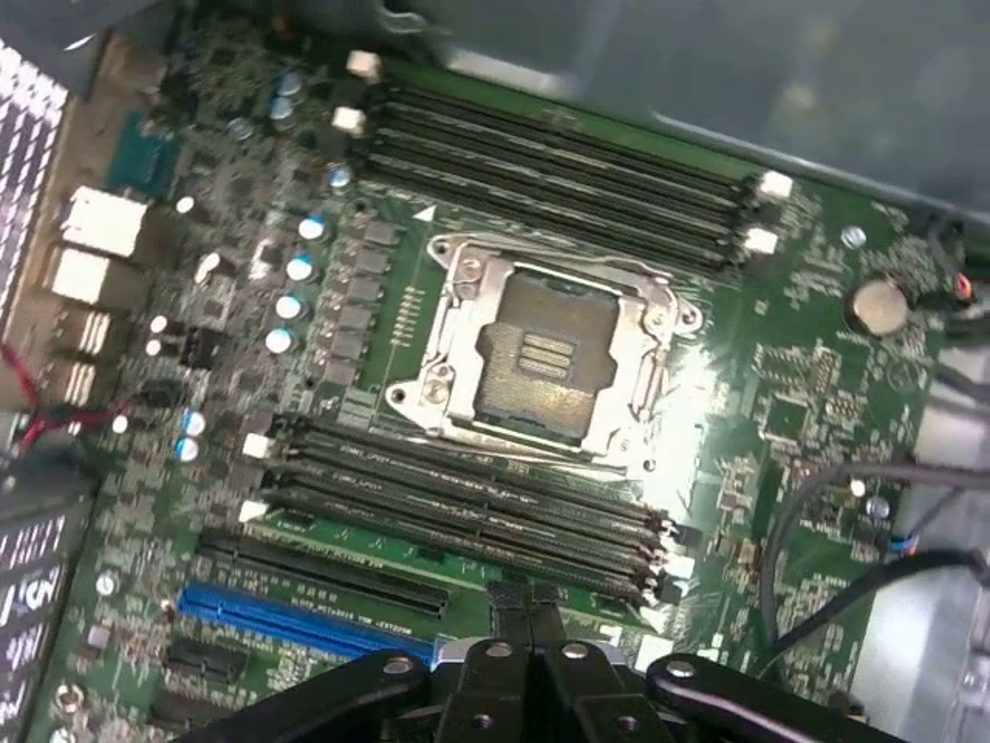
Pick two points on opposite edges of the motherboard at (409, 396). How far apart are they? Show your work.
Real span ≈ 29.3 cm
Edge pixels: (120, 377), (916, 432)
Span in pixels = sqrt((916 - 120)^2 + (432 - 377)^2) = 798 px
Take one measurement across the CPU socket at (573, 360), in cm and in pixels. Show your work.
Real span ≈ 8.5 cm
Edge pixels: (434, 322), (662, 385)
Span in pixels = sqrt((662 - 434)^2 + (385 - 322)^2) = 237 px
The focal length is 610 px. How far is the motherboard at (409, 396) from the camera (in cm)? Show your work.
Distance = focal length * real span / span in pixels = 610 * 29.3 / 798 = 22.4 cm
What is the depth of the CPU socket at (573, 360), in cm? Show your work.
Distance = focal length * real span / span in pixels = 610 * 8.5 / 237 = 21.9 cm
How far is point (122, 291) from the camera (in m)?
0.203
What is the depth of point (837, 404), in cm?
22.4
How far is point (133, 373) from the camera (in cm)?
21.7
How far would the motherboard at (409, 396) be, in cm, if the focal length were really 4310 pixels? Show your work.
Distance = focal length * real span / span in pixels = 4310 * 29.3 / 798 = 158.2 cm
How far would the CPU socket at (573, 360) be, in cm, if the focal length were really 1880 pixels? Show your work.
Distance = focal length * real span / span in pixels = 1880 * 8.5 / 237 = 67.4 cm
